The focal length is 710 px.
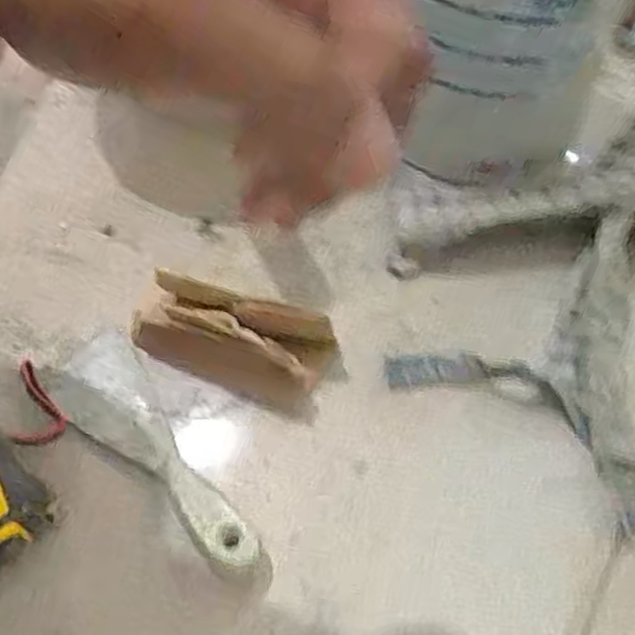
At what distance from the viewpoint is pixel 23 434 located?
0.478m

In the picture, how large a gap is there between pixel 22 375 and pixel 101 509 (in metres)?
0.121

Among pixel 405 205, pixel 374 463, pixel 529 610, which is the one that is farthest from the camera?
pixel 405 205

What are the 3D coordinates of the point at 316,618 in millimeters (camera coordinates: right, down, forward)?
(-1, 177, 409)

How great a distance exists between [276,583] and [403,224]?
279 millimetres

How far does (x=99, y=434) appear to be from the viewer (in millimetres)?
473

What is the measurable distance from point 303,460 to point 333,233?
18.5cm

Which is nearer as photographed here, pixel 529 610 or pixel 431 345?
pixel 529 610

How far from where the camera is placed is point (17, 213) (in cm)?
59.0

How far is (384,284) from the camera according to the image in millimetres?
531

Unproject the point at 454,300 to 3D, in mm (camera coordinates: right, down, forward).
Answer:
(101, -12, 517)

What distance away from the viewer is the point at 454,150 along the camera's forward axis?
0.570 meters

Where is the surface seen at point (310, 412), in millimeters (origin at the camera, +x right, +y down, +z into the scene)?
(-5, 64, 474)

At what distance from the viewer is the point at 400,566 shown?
16.65 inches

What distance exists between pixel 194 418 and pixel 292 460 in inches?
2.86

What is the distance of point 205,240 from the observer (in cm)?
56.1

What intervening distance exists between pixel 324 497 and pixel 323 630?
0.264ft

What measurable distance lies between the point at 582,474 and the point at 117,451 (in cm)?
30.0

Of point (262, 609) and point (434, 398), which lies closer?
point (262, 609)

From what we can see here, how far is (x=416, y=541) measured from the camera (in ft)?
1.410

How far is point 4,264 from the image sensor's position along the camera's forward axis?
22.21 inches

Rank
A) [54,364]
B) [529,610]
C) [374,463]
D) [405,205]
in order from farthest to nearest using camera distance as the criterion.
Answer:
[405,205]
[54,364]
[374,463]
[529,610]

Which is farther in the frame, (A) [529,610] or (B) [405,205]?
(B) [405,205]
